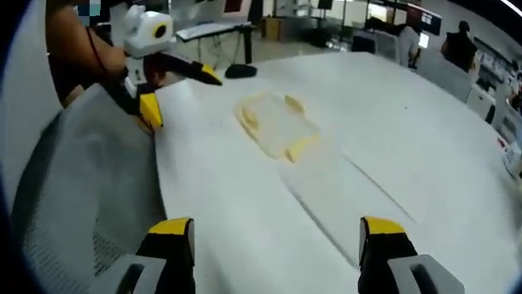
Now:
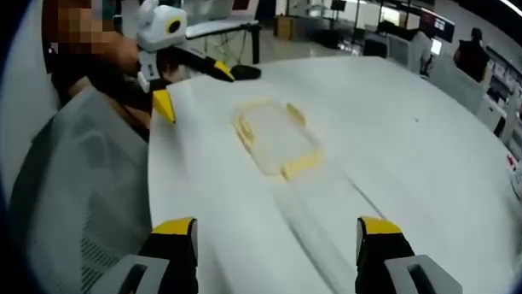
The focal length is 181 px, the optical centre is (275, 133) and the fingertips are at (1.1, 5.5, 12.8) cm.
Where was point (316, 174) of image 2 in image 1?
[317, 155]
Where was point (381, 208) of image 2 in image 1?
[381, 183]
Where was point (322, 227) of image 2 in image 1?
[328, 201]
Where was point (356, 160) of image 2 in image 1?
[354, 142]
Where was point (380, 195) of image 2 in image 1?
[379, 172]
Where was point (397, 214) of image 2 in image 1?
[396, 188]
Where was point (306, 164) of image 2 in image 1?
[308, 147]
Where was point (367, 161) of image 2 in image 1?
[363, 144]
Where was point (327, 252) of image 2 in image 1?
[333, 222]
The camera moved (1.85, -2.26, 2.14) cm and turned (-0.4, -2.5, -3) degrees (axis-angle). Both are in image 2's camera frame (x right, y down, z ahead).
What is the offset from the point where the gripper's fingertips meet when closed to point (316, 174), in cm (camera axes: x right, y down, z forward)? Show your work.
Match in image 1: (317, 155)
Lens distortion: small
Corrected for the turn = (317, 155) rotated by (0.4, 2.5, 3) degrees = (324, 156)
Disparity in y = 156 - 174 = -18 px
Pixels from centre = 156 - 133 = 23 px
Depth = (focal length × move down - pixels from centre × move ahead) / disparity = (181 × (-2.26) - 23 × 2.14) / (-18) = (-409.06 - 49.22) / (-18) = -458.28 / (-18) = 25.5 cm
Right of the camera ≈ 5.8 cm
Down from the camera ≈ 6.0 cm
Offset = (right, down, depth) - fingertips = (5.8, 6.0, 25.5) - (1.1, 5.5, 12.8) = (4.7, 0.5, 12.7) cm
Between the fingers? no
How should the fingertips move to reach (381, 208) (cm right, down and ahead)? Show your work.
Match in image 1: (381, 183)
Lens distortion: too large to triangulate
Depth by eye ≈ 19.9 cm
Right of the camera ≈ 14.3 cm
Down from the camera ≈ 10.2 cm
Offset = (right, down, depth) - fingertips = (14.3, 10.2, 19.9) - (1.1, 5.5, 12.8) = (13.2, 4.7, 7.1) cm
Between the fingers? no
